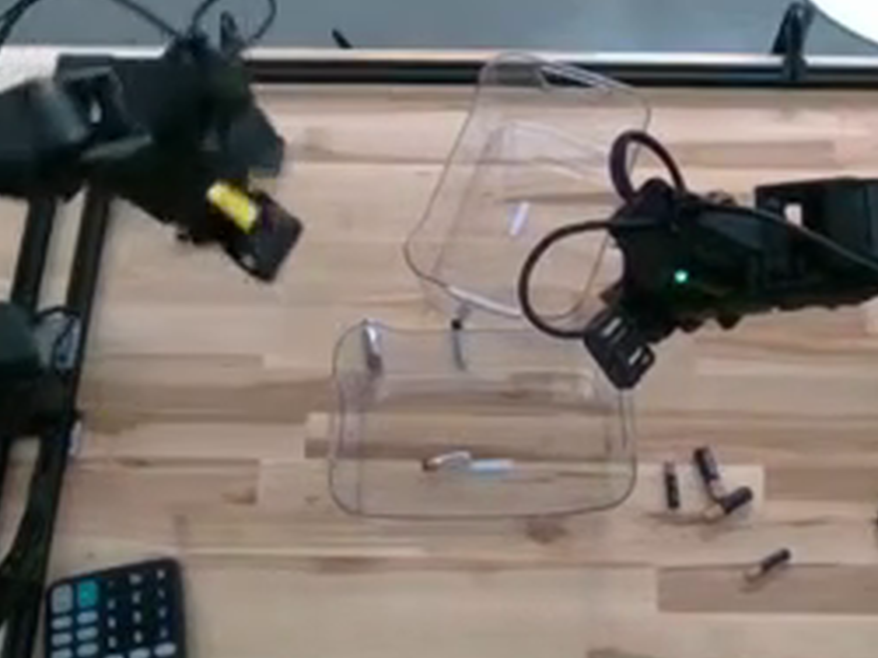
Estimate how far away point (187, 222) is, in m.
0.858
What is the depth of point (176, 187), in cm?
82.9
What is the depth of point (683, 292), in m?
0.803
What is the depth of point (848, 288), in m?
0.694
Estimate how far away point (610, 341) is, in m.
0.790
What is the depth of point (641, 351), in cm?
80.5
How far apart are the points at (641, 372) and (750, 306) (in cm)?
9.4
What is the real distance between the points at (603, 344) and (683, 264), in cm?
11.5
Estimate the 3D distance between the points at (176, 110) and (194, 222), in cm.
11.2
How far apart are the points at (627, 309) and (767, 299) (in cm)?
10.5
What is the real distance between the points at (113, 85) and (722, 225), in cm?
43.2
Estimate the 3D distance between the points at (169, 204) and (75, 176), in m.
0.097
